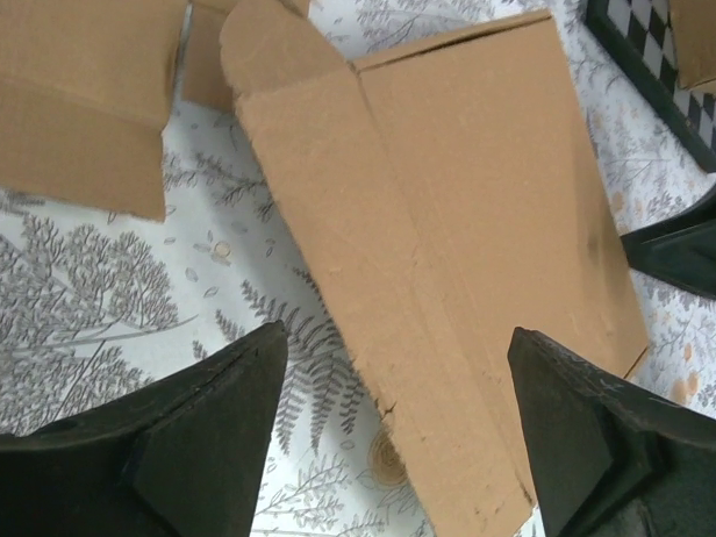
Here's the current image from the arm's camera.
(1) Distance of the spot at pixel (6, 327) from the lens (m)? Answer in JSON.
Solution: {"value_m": 0.204}
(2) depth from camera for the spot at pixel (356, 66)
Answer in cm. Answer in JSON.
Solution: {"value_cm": 22.6}
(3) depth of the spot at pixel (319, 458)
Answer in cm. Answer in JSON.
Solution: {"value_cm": 27.4}
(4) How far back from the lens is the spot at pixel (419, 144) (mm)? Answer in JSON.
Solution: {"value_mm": 246}
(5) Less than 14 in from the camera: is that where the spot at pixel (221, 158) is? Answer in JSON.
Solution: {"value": true}
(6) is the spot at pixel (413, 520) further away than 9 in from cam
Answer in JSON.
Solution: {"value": true}
